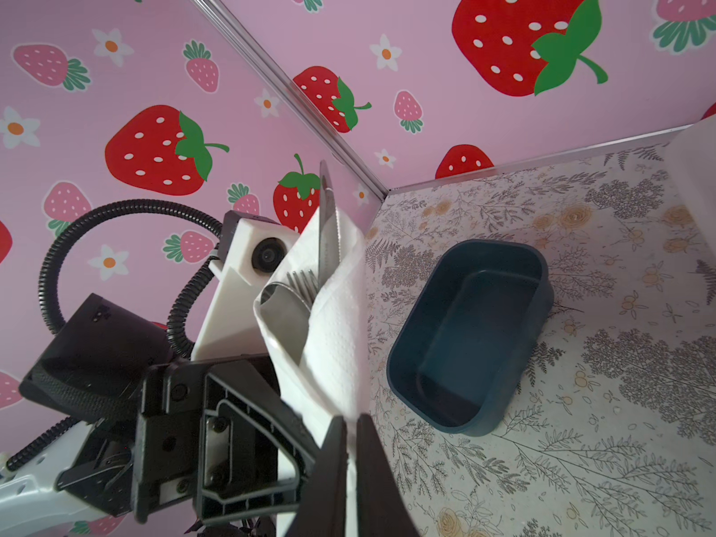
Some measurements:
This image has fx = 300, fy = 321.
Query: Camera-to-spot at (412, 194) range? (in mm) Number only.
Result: 775
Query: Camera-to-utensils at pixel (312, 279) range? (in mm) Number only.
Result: 125
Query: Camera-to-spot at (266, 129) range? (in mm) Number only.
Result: 726
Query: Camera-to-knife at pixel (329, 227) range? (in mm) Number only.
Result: 123
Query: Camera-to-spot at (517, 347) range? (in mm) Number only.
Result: 346
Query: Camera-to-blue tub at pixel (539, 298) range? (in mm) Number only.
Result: 357
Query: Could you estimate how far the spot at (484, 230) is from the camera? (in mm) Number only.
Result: 551
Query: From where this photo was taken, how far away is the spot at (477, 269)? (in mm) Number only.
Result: 498
